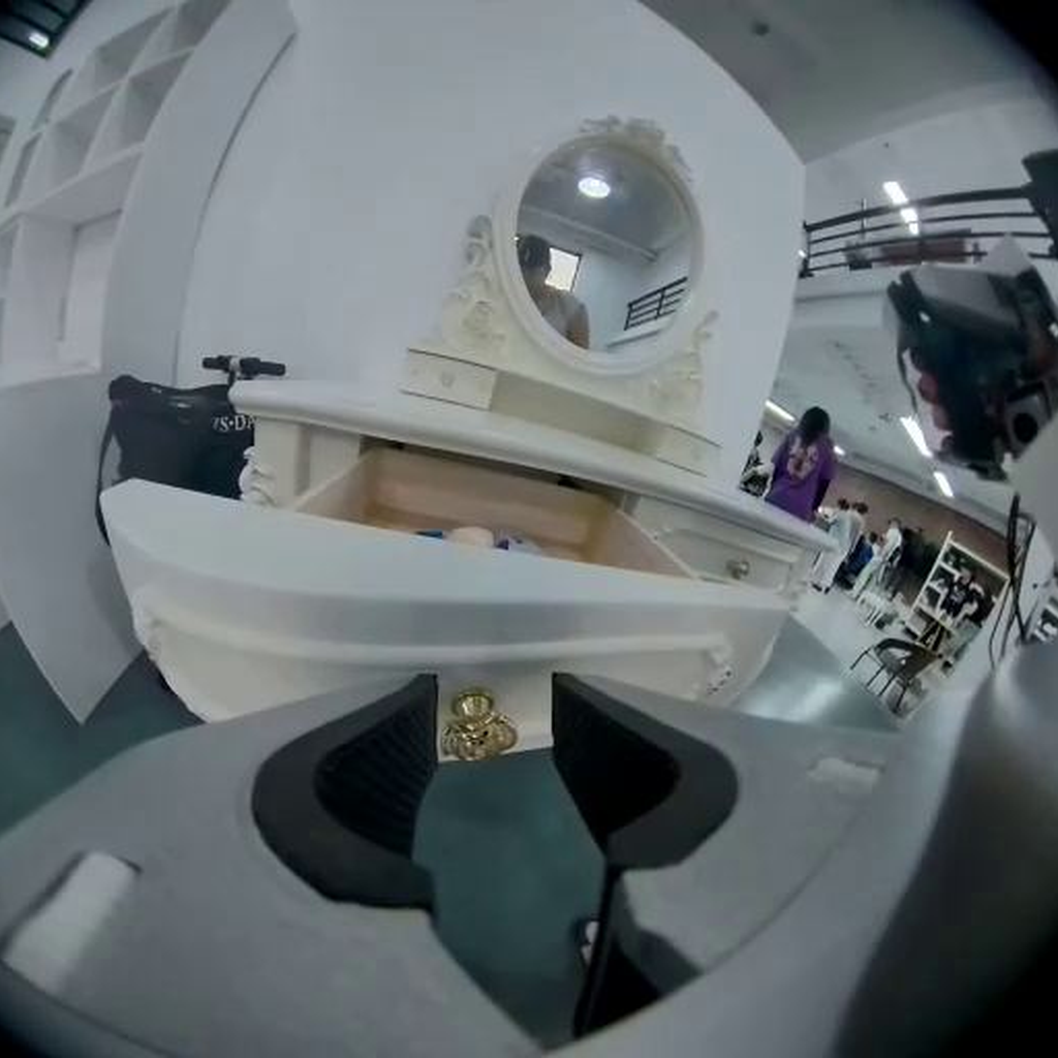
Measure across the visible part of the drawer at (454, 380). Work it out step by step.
Physical size ≈ 16.5 cm
Edges: (406, 370), (493, 389)
Size in the image = √((493 - 406)² + (389 - 370)²) = 89 px
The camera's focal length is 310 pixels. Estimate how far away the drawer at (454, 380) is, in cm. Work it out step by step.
Depth = focal length × physical size / size in the image = 310 × 16.5 / 89 = 57.5 cm
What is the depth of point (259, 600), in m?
0.089
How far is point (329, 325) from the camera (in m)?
0.571
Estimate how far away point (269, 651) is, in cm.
9.5
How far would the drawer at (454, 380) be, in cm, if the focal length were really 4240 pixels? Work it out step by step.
Depth = focal length × physical size / size in the image = 4240 × 16.5 / 89 = 786.1 cm
